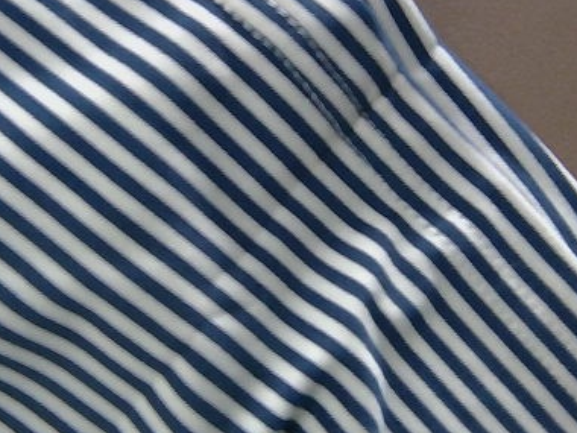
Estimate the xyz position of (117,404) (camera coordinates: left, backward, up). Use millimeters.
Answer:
(40, -163, -45)

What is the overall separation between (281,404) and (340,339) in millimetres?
20

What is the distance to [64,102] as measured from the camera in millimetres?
155

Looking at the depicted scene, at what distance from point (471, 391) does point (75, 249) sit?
9.9 cm

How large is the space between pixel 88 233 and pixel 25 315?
23mm

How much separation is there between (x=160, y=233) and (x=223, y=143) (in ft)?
0.083

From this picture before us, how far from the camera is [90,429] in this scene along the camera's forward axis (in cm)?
16.4

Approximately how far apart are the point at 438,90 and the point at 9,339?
0.379ft

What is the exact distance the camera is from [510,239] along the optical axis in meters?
0.171

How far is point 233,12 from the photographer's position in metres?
0.160

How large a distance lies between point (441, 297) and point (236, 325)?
5.0 centimetres

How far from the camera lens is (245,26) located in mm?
160

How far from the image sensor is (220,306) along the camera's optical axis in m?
0.161

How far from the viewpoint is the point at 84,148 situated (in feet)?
0.507

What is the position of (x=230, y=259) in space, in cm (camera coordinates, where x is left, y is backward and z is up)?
(1.4, -16.3, -1.0)

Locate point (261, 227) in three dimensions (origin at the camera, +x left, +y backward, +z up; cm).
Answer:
(0.6, -16.7, -0.3)

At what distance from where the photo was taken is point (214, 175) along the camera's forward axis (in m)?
0.162

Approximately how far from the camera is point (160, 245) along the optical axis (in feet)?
0.518
